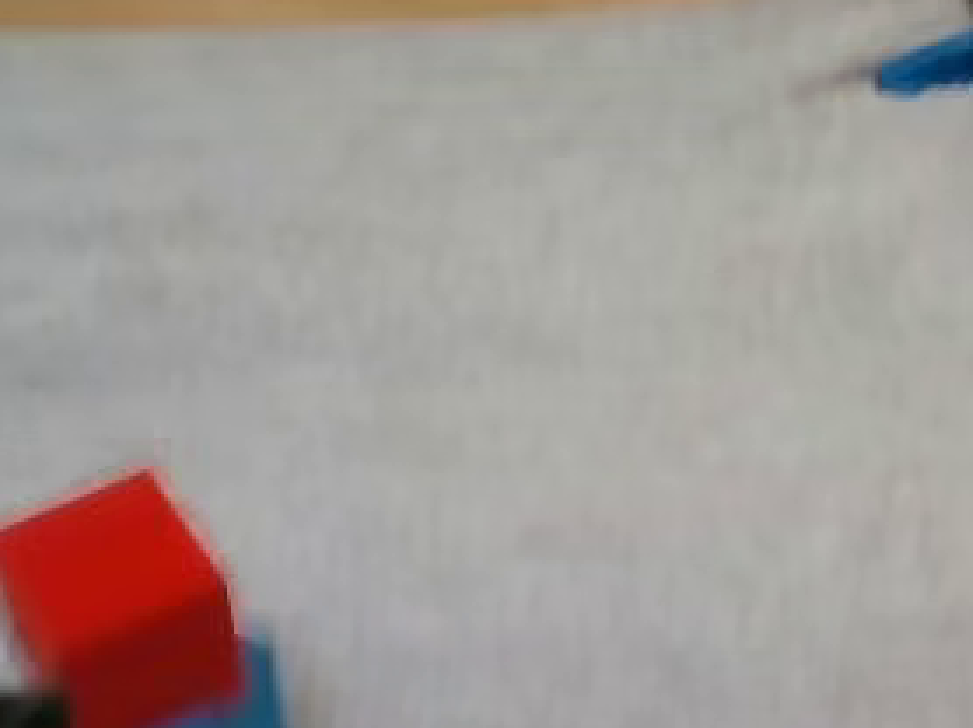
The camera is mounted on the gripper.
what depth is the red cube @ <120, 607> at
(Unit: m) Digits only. 0.419
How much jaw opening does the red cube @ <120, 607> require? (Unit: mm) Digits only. 40
